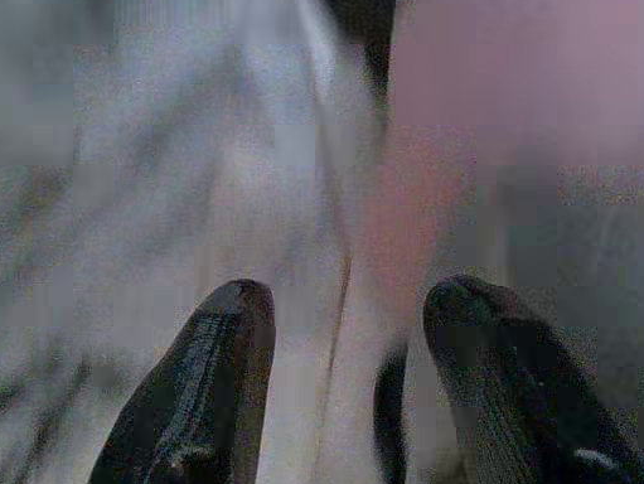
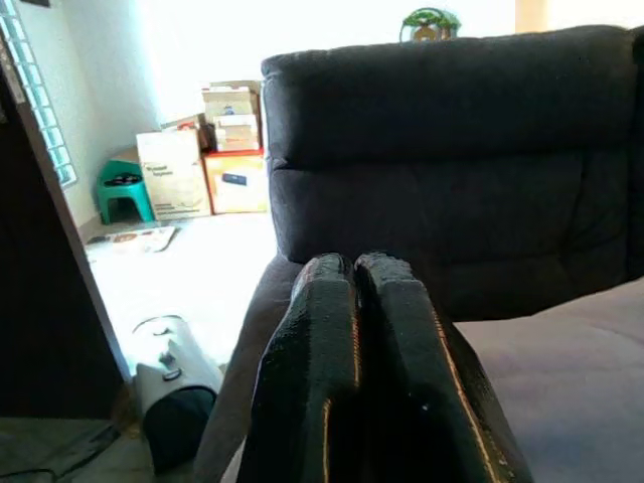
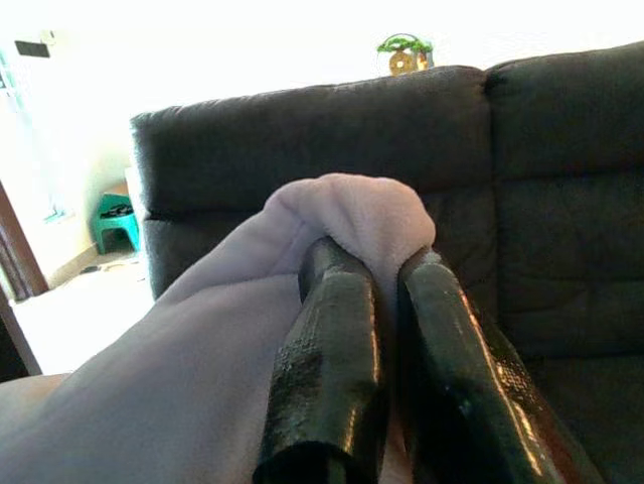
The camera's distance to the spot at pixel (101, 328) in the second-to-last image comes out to 1050 millimetres.
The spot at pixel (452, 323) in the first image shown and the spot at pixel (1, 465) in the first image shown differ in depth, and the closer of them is the spot at pixel (452, 323) in the first image shown.
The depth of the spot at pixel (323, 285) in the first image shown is 567 millimetres.
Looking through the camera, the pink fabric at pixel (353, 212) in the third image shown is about 89 millimetres away.
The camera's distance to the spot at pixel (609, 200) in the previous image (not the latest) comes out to 800 millimetres.
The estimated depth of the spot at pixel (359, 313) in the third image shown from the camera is 61 millimetres.
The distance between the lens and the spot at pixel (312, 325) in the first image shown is 556 millimetres.
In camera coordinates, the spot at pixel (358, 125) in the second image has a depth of 783 millimetres.
